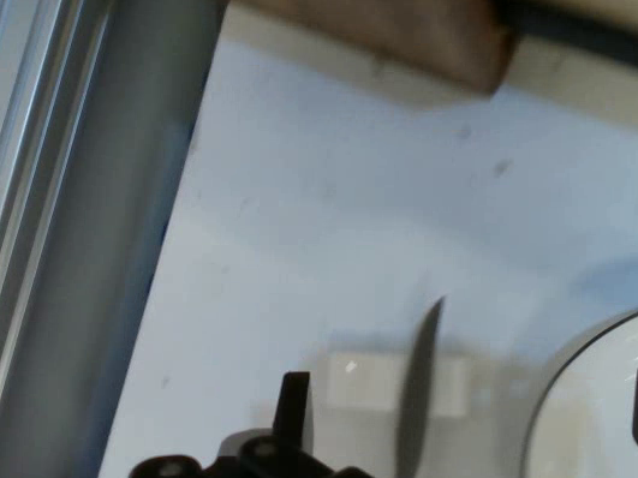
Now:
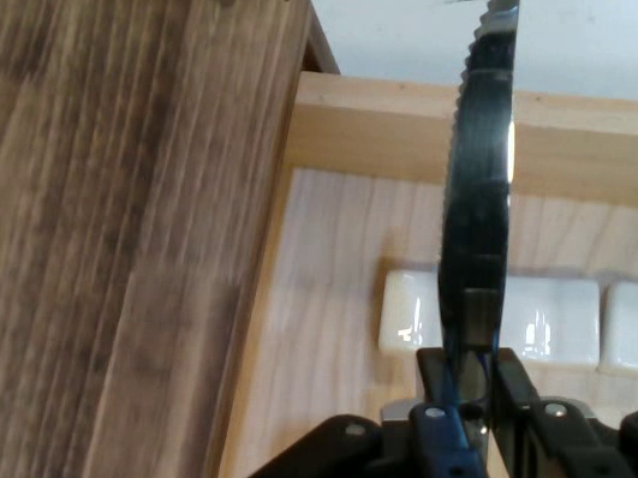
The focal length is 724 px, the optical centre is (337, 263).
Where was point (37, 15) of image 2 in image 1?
out of view
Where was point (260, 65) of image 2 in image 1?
out of view
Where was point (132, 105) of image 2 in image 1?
out of view
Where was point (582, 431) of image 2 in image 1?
on the gripper
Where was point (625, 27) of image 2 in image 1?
out of view
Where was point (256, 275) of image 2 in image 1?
out of view
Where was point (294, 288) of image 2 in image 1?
out of view
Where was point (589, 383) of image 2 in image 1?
out of view
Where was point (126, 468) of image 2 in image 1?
out of view
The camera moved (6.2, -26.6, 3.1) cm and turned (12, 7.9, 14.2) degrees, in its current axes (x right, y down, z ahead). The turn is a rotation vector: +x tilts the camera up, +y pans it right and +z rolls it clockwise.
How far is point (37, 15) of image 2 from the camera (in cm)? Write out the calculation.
Same point in image 1: out of view, so can't triangulate
Estimated depth ≈ 33.1 cm
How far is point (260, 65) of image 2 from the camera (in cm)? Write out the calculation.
Same point in image 1: out of view, so can't triangulate
Estimated depth ≈ 30.7 cm
